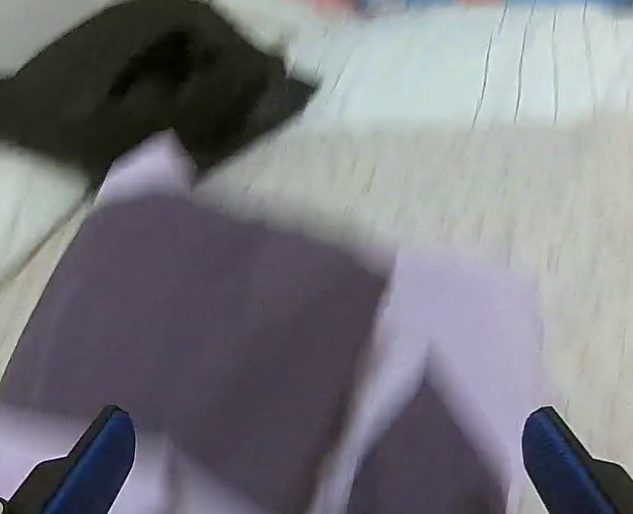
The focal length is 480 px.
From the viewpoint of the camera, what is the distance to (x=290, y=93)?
829 millimetres

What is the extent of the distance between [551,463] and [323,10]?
1205 mm

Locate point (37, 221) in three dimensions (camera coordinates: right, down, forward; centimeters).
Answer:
(-42.6, -5.8, 63.7)

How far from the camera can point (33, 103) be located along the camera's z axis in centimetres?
69.3

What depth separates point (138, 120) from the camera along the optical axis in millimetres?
667

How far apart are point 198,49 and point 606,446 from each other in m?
0.796

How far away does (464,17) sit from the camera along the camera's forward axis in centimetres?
90.9

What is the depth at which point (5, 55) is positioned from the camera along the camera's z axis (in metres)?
0.795

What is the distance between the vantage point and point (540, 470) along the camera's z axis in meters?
0.094

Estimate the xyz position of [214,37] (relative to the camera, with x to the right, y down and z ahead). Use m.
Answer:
(-0.184, -0.397, 0.781)

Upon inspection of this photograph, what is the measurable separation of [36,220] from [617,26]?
1100mm

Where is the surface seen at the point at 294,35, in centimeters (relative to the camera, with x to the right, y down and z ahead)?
(-5.2, -51.7, 102.4)

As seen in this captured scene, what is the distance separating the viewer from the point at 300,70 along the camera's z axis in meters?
0.940

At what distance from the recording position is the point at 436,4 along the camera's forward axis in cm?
94.0

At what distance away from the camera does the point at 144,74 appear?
74.0cm
